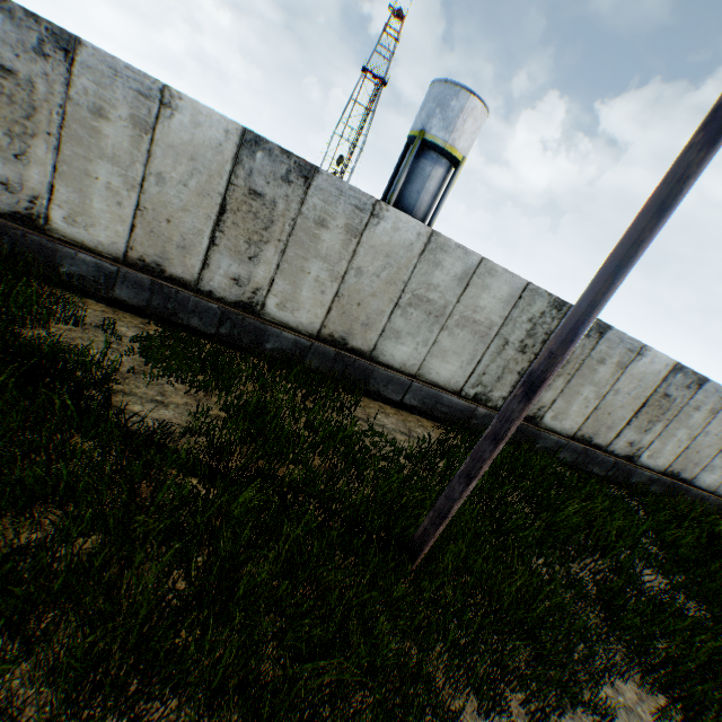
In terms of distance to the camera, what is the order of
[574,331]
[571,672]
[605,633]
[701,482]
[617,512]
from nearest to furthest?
[574,331]
[571,672]
[605,633]
[617,512]
[701,482]

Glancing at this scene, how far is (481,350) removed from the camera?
8.16 m

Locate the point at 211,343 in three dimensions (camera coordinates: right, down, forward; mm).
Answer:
(-2926, -342, 7066)

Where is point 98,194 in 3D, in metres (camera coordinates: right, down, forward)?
(-4.34, -2.75, 5.97)

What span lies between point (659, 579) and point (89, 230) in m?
12.2

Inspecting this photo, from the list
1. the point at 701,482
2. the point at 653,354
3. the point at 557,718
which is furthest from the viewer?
the point at 701,482

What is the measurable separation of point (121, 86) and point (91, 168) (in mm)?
1320

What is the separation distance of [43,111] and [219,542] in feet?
22.3

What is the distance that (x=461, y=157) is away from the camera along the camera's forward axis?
22.8 metres

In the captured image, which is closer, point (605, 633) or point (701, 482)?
point (605, 633)

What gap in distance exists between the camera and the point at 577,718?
364cm

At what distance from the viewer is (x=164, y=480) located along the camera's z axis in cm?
370

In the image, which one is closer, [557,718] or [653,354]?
[557,718]

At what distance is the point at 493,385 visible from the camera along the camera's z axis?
8.59 meters

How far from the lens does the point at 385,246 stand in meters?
6.94

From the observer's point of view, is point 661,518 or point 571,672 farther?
point 661,518

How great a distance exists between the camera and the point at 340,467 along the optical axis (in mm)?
5090

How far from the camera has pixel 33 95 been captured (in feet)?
17.6

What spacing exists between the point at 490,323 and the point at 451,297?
3.68ft

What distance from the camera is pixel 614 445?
995 centimetres

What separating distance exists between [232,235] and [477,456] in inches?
218

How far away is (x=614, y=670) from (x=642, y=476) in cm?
831

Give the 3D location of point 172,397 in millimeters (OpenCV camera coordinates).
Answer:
(-2717, 527, 5191)
